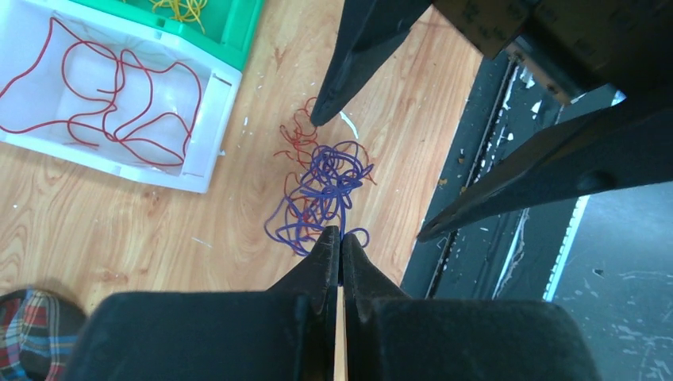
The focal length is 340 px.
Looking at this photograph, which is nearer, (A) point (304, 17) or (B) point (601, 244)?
(A) point (304, 17)

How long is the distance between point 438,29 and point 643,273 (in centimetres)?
35.8

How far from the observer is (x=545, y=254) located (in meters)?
0.375

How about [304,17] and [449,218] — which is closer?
[449,218]

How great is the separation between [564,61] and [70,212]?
0.423 metres

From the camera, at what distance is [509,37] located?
0.408 ft

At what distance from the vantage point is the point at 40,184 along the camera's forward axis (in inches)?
13.37

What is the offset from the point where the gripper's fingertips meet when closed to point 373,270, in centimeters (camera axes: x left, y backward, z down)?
(-0.9, 5.4, 0.3)

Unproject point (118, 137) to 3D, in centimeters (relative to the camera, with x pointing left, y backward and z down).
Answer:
(22.4, -34.0, -5.6)

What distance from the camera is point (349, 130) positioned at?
1.183ft

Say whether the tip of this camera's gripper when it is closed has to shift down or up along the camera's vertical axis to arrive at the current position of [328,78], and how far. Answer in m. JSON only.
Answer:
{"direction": "up", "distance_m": 0.067}

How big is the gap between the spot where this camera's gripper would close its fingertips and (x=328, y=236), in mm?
18

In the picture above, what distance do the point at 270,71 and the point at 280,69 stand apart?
0.011 meters

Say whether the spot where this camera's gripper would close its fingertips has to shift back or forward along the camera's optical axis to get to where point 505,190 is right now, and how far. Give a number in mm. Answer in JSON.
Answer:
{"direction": "back", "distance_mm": 30}

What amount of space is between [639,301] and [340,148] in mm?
380

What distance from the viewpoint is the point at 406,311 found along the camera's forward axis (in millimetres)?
34

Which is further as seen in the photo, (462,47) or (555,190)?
(462,47)

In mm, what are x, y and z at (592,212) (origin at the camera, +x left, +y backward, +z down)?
(-279, -379, 20)

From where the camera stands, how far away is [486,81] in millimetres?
373

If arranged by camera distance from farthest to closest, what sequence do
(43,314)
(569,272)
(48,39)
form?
1. (569,272)
2. (43,314)
3. (48,39)

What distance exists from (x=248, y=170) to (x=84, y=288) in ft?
0.674

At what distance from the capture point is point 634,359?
0.386 m

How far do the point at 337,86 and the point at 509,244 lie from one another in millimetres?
314

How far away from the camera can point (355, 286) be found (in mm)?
85

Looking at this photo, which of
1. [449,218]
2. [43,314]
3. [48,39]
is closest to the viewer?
[449,218]

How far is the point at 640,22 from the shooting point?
0.270 feet

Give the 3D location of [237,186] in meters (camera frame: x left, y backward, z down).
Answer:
(0.108, -0.354, -0.007)
